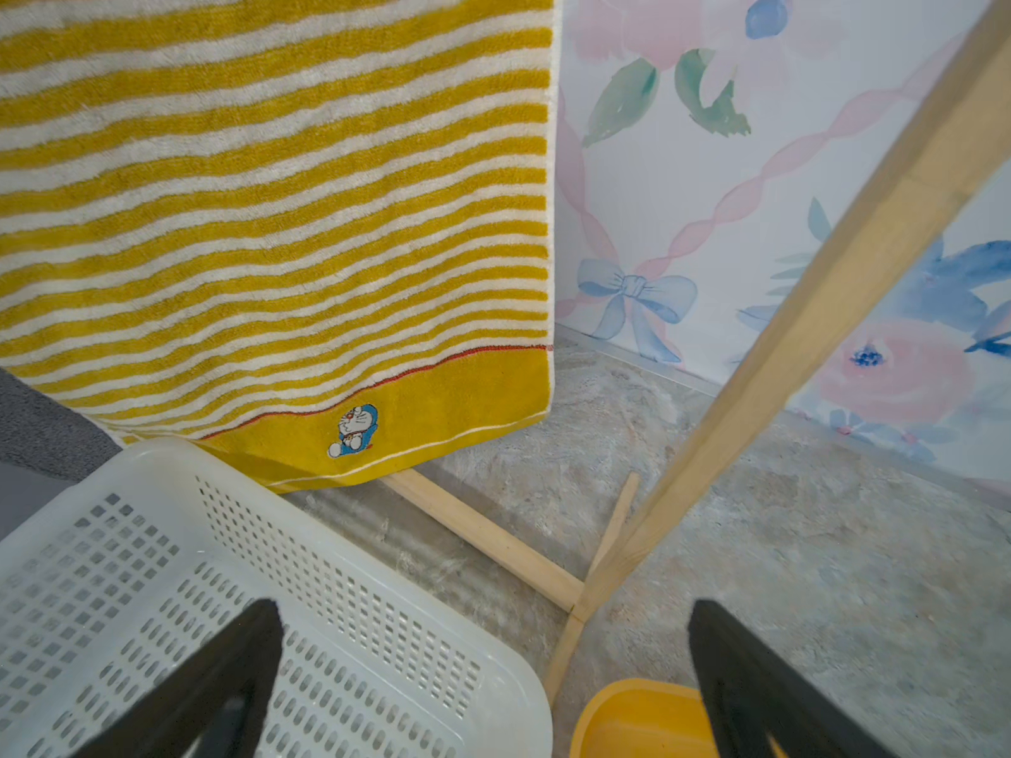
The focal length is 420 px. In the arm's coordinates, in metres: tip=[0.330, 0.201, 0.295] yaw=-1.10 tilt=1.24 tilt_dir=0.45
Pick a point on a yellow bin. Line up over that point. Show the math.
Yellow bin: at (641, 719)
Spot straight below the gripper: below the picture
Error right in the picture: about 0.123 m
Error up in the picture: about 0.021 m
Picture right, in the arm's axes = (cos(yaw), sin(yaw)) = (cos(-1.10), sin(-1.10)) = (0.454, -0.891)
Picture up, in the arm's axes = (-sin(yaw), cos(yaw)) = (0.891, 0.454)
Move = error right * picture right + error up * picture up = 0.123 * (0.454, -0.891) + 0.021 * (0.891, 0.454) = (0.075, -0.100) m
Target = tip + move = (0.330, 0.201) + (0.075, -0.100) = (0.405, 0.101) m
Distance to move = sqrt(0.075^2 + (-0.100)^2) = 0.125 m
Already lined up (within 0.02 m)? 0.125 >= 0.02, so no
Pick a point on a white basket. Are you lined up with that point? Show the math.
White basket: at (56, 630)
Spot straight below the gripper: below the picture
Error right in the picture: about -0.290 m
Error up in the picture: about 0.057 m
Picture right, in the arm's axes = (cos(yaw), sin(yaw)) = (cos(-1.10), sin(-1.10)) = (0.454, -0.891)
Picture up, in the arm's axes = (-sin(yaw), cos(yaw)) = (0.891, 0.454)
Move = error right * picture right + error up * picture up = -0.290 * (0.454, -0.891) + 0.057 * (0.891, 0.454) = (-0.081, 0.284) m
Target = tip + move = (0.330, 0.201) + (-0.081, 0.284) = (0.249, 0.485) m
Distance to move = sqrt((-0.081)^2 + 0.284^2) = 0.295 m
Lined up (within 0.02 m)? 0.295 >= 0.02, so no
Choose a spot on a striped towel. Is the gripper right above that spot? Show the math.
Striped towel: at (233, 201)
Spot straight below the gripper: below the picture
Error right in the picture: about -0.134 m
Error up in the picture: about 0.180 m
Picture right, in the arm's axes = (cos(yaw), sin(yaw)) = (cos(-1.10), sin(-1.10)) = (0.454, -0.891)
Picture up, in the arm's axes = (-sin(yaw), cos(yaw)) = (0.891, 0.454)
Move = error right * picture right + error up * picture up = -0.134 * (0.454, -0.891) + 0.180 * (0.891, 0.454) = (0.100, 0.201) m
Target = tip + move = (0.330, 0.201) + (0.100, 0.201) = (0.430, 0.402) m
Distance to move = sqrt(0.100^2 + 0.201^2) = 0.225 m
Lined up (within 0.02 m)? 0.225 >= 0.02, so no
